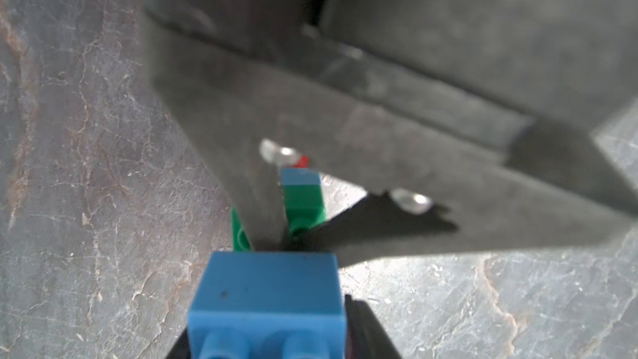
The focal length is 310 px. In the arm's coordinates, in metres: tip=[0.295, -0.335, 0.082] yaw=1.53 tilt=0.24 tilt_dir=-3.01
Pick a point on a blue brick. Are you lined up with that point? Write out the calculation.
Blue brick: pixel (267, 316)
Going straight down, the gripper lands at: (279, 324)
Gap right in the image ≈ -0.002 m
Gap up in the image ≈ 0.022 m
Image right, in the arm's axes = (cos(yaw), sin(yaw)) = (cos(1.53), sin(1.53)) = (0.041, 0.999)
Image up, in the arm's axes = (-sin(yaw), cos(yaw)) = (-0.999, 0.041)
Move = gap right × image right + gap up × image up = -0.002 × (0.041, 0.999) + 0.022 × (-0.999, 0.041) = (-0.022, -0.001) m
Goal = tip + move = (0.295, -0.335) + (-0.022, -0.001) = (0.273, -0.336) m
Distance to move = √((-0.022)² + (-0.001)²) = 0.022 m
Lined up (within 0.02 m)? 0.022 ≥ 0.02, so no
